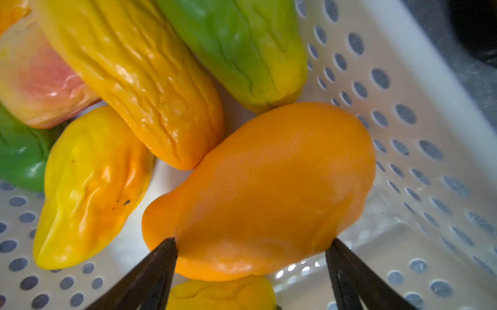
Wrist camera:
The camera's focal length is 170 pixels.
Q1. Compute the distance along the gripper's forward axis from the finger tips to the white perforated basket at (368, 80).
A1. About 1.1 centimeters, forward only.

Q2. Check the distance from my fingertips to the large orange mango at (273, 193).
A2. My estimate: 3.7 centimeters.

Q3. Test item: indicate whether the white perforated basket at (368, 80) is located left or right of the gripper.
A3. Right!

